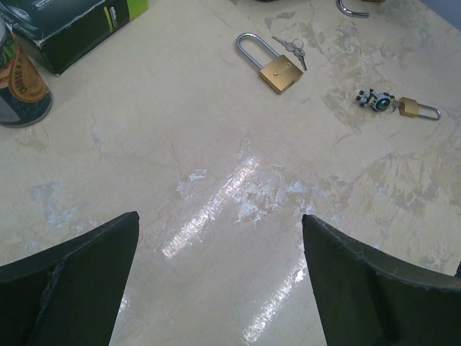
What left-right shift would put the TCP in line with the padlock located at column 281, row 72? right: 8.0 cm
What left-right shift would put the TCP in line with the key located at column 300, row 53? right: 11.8 cm
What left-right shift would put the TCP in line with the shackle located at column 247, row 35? right: 3.1 cm
